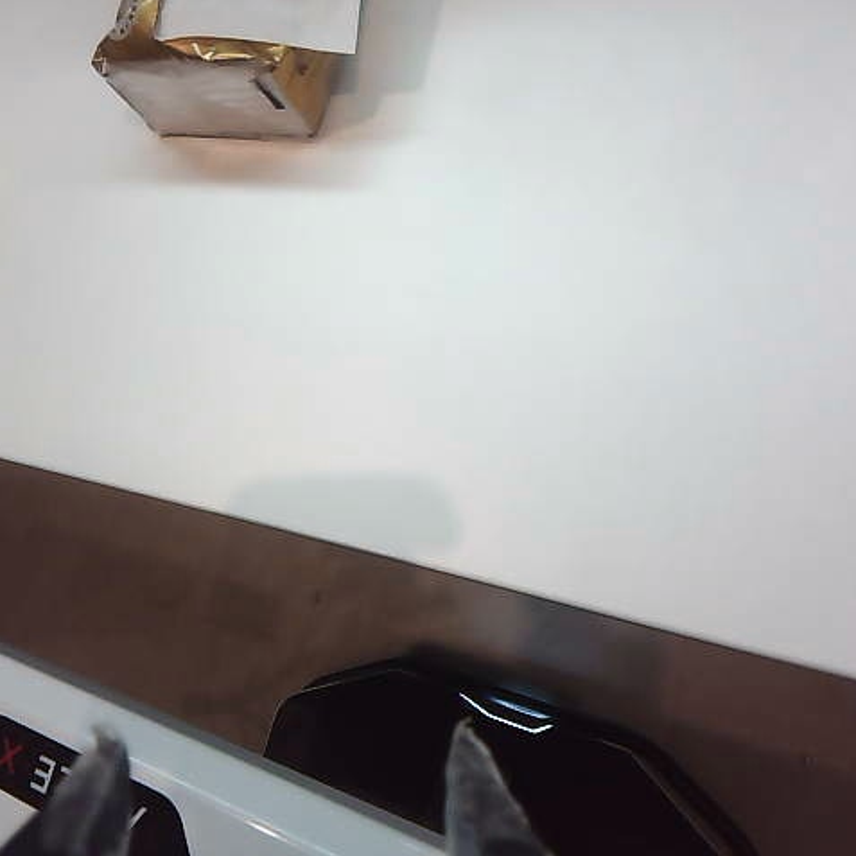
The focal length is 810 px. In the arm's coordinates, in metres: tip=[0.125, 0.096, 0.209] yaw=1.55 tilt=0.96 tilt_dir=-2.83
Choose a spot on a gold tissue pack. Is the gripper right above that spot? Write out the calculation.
Gold tissue pack: at (192, 87)
Where the gripper would land: (729, 723)
Gap right in the image ≈ -0.150 m
Gap up in the image ≈ 0.263 m
Image right, in the arm's axes = (cos(yaw), sin(yaw)) = (cos(1.55), sin(1.55)) = (0.021, 1.000)
Image up, in the arm's axes = (-sin(yaw), cos(yaw)) = (-1.000, 0.021)
Move = gap right * image right + gap up * image up = -0.150 * (0.021, 1.000) + 0.263 * (-1.000, 0.021) = (-0.266, -0.144) m
New position = tip + move = (0.125, 0.096) + (-0.266, -0.144) = (-0.141, -0.048) m
Distance to move = sqrt((-0.266)^2 + (-0.144)^2) = 0.302 m
Lined up (within 0.02 m)? 0.302 >= 0.02, so no
